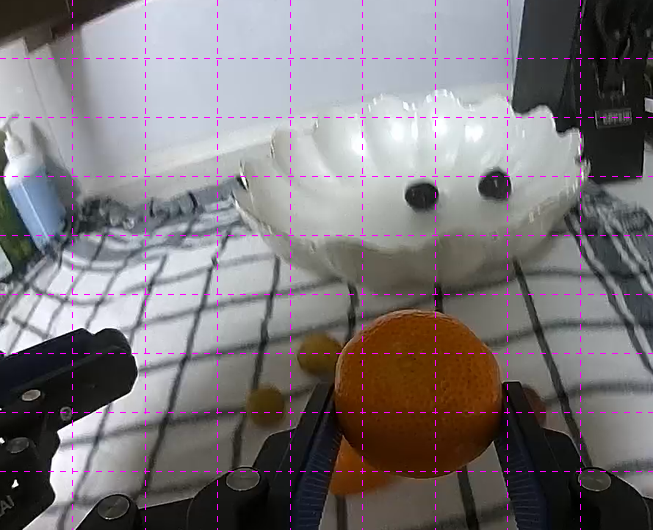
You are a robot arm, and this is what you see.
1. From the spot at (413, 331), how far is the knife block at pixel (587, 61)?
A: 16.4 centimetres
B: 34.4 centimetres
B
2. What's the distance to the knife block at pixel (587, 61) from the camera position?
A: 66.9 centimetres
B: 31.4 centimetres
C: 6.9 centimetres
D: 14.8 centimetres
B
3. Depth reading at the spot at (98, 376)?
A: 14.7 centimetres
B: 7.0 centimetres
A
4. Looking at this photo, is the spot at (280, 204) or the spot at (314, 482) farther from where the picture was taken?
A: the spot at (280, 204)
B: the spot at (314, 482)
A
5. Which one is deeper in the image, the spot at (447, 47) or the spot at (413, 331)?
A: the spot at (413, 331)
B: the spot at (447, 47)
B
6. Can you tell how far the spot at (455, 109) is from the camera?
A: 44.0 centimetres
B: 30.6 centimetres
A
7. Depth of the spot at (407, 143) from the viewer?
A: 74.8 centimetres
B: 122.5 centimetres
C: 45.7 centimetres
C
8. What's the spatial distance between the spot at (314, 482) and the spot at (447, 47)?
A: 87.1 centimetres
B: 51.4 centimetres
B
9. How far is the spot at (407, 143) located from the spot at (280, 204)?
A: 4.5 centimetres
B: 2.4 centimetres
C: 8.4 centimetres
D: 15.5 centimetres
D
